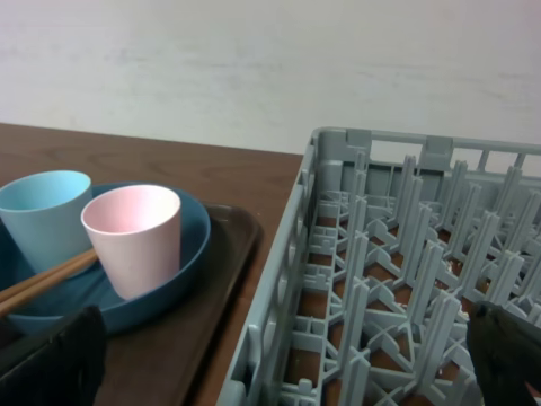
To centre the light-blue cup located at (52,226) in a zoomed-in view, which direction should the view window pan, right or left?
left
If you covered the half of the photo that doesn't show the light-blue cup located at (52,226), which half would stay visible, right or left?
left
